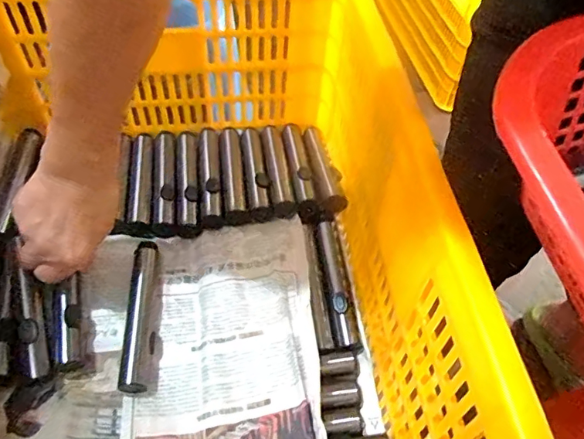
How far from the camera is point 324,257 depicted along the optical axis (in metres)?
0.550

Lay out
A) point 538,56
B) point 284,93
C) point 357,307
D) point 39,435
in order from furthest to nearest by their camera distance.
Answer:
point 284,93 > point 357,307 > point 39,435 > point 538,56

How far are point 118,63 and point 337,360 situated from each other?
0.329m

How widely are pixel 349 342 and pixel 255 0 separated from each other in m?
0.362

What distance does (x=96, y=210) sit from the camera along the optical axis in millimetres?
450

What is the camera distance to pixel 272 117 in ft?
2.125

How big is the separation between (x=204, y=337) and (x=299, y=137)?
280 millimetres

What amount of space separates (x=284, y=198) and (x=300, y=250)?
0.063 metres

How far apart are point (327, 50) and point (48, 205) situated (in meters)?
0.341

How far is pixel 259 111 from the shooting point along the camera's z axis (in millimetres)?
637

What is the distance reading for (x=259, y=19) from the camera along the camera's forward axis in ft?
1.777

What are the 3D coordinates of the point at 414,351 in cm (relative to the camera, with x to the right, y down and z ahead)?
(9.1, 9.8, 37.7)

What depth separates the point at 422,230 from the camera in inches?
13.94

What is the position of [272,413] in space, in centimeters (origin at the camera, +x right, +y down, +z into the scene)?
(-1.7, 17.0, 44.1)

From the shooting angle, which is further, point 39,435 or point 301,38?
point 301,38

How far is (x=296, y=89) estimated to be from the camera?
0.618 m

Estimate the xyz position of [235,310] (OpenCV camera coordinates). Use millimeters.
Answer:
(-56, 91, 504)

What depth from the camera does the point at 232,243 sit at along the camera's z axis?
54.2cm

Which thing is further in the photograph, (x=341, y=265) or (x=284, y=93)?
(x=284, y=93)

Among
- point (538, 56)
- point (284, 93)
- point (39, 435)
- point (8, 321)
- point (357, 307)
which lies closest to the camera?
point (538, 56)

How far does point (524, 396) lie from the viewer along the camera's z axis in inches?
9.67

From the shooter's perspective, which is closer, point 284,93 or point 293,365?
point 293,365

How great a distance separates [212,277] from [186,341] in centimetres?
6.9
